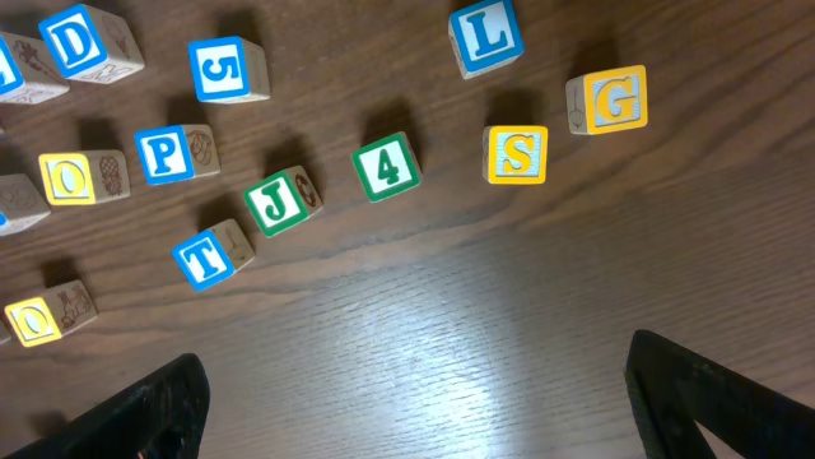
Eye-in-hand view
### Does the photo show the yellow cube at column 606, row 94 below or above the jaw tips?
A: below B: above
B

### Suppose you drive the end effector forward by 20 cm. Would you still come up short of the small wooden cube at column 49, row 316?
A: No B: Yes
A

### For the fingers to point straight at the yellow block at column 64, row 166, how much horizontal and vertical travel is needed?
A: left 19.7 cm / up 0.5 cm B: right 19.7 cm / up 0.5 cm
A

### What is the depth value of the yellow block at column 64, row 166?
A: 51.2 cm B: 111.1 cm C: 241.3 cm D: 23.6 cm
D

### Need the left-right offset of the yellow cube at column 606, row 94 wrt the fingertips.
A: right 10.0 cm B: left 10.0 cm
A

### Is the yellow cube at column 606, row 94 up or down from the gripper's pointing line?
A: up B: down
A

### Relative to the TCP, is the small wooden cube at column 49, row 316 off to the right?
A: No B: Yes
A

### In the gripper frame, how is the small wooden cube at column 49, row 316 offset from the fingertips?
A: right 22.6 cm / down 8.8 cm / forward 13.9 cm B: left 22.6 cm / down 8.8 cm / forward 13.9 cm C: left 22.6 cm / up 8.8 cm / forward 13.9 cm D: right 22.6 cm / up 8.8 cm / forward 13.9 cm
B

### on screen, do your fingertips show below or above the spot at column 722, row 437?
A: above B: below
A

